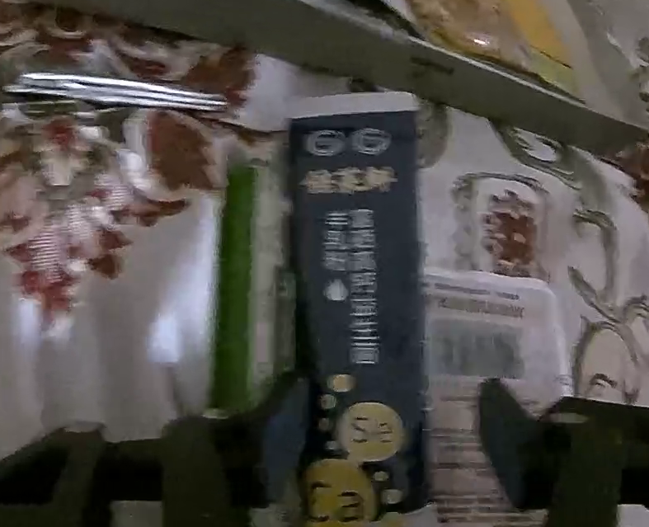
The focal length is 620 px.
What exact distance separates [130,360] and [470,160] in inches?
7.44

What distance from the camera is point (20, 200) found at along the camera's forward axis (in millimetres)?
140

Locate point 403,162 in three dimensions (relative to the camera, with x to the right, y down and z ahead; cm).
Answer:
(2.5, -3.2, 19.7)

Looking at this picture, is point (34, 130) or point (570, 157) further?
point (570, 157)

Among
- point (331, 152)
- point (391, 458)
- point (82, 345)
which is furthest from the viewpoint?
point (331, 152)

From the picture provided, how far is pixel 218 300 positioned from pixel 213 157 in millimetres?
47

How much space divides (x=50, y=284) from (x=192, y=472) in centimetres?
7.7

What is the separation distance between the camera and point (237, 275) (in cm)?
17.2

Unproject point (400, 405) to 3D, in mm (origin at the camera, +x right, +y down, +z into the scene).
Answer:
(21, 40, 170)

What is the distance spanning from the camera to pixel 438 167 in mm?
267

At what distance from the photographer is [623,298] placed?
0.292 metres

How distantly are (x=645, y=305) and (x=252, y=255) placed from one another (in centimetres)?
22.9

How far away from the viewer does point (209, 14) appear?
0.688 feet

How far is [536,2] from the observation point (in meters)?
0.417

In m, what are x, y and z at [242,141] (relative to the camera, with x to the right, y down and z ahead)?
(-0.027, -0.039, 0.198)

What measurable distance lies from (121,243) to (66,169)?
25 millimetres

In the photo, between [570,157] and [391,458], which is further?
[570,157]

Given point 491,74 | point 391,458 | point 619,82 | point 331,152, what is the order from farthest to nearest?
point 619,82, point 491,74, point 331,152, point 391,458

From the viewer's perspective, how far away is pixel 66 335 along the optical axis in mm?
138

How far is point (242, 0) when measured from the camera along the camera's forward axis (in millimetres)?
205

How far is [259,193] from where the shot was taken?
0.187m

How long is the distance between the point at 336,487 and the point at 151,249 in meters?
0.080
